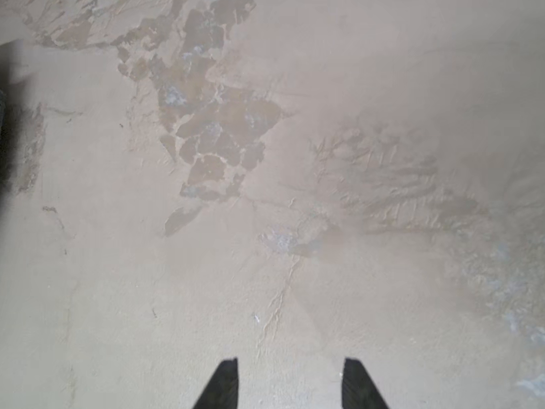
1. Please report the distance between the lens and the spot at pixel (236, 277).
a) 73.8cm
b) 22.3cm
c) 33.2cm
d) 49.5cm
b
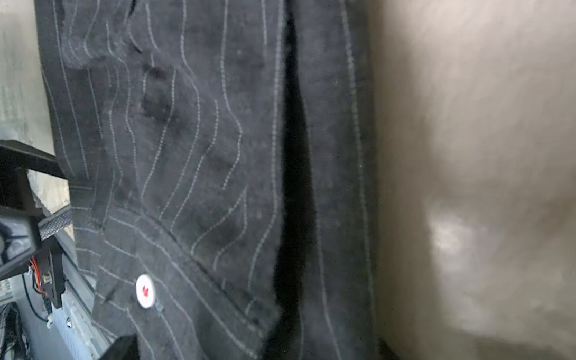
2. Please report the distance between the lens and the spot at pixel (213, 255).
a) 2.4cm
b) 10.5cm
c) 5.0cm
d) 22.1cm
b
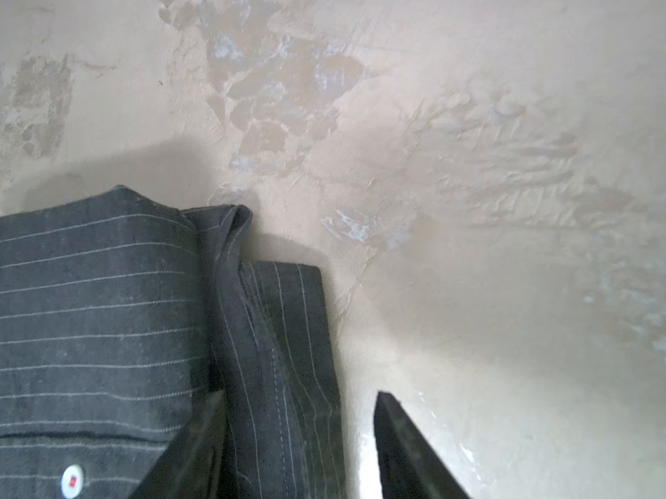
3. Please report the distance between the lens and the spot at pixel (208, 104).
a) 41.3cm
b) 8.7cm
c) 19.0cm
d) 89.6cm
c
